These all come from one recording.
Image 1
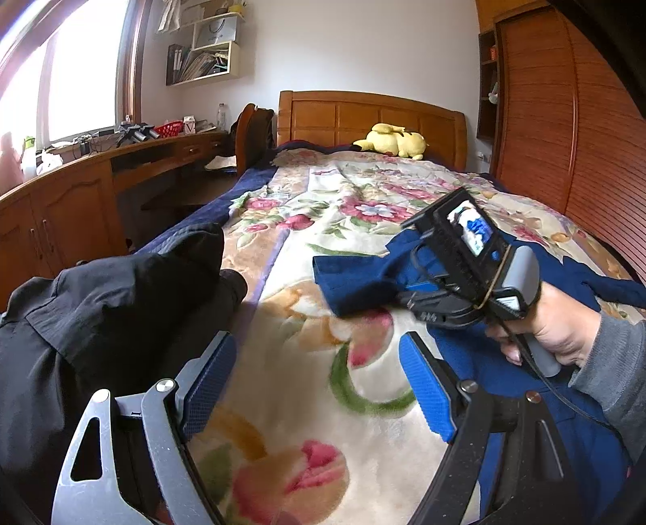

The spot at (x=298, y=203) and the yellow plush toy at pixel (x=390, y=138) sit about 1014 mm from each other.
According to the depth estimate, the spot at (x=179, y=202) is 940 mm from the camera.
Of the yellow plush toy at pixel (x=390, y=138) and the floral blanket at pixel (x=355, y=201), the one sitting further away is the yellow plush toy.
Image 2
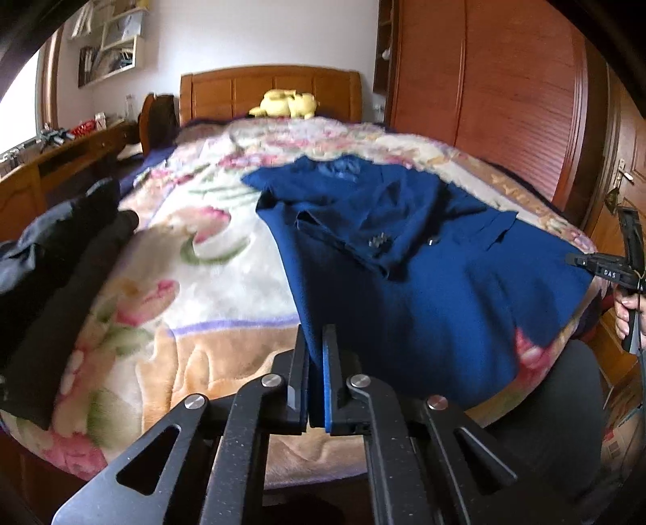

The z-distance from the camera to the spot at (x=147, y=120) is 814 mm.
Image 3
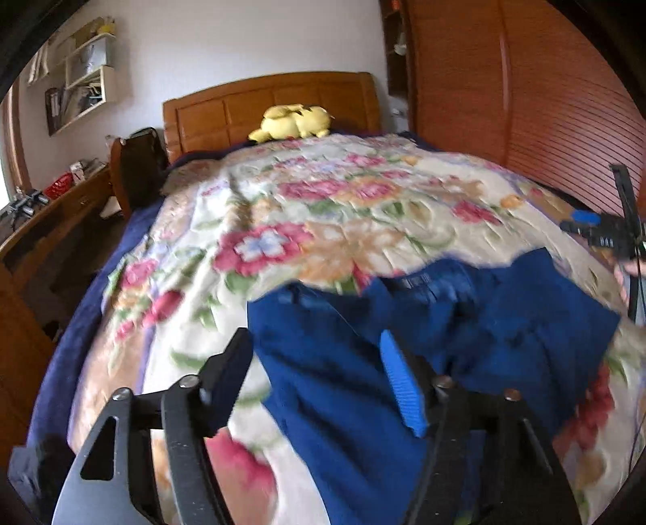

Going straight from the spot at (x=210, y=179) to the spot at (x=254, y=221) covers 542 mm.
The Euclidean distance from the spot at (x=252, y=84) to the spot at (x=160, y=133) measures 654 mm.
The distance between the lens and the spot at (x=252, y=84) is 1158 mm.
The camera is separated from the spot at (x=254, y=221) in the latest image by 580 mm.
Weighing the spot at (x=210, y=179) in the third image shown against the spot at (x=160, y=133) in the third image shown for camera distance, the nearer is the spot at (x=210, y=179) in the third image shown.
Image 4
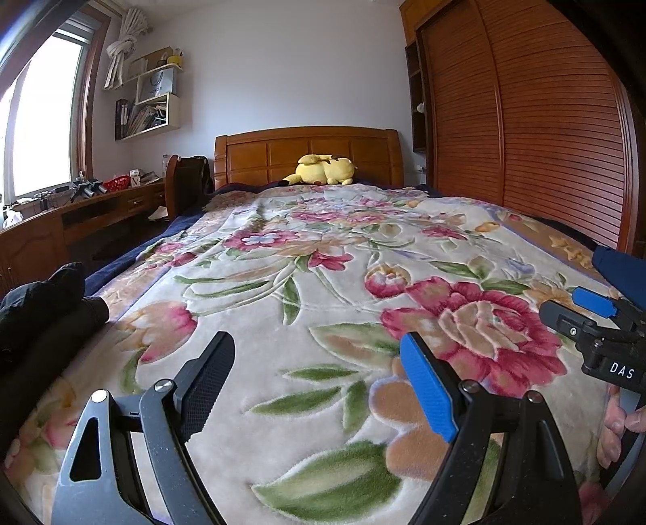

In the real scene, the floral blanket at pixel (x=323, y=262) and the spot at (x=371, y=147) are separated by 1536 mm, point to point.
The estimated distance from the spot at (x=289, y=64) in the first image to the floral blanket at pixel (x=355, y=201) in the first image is 1468 mm.
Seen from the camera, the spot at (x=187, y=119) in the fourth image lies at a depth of 1491 mm.
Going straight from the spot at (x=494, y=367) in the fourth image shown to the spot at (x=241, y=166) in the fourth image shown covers 1812 mm.
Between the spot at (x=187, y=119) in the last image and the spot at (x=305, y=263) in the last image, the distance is 1840 mm.
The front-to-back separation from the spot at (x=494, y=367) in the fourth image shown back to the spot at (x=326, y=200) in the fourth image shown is 1041 mm.
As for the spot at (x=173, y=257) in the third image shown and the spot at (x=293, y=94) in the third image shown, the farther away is the spot at (x=293, y=94) in the third image shown.
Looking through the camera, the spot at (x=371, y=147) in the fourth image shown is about 1659 mm away.
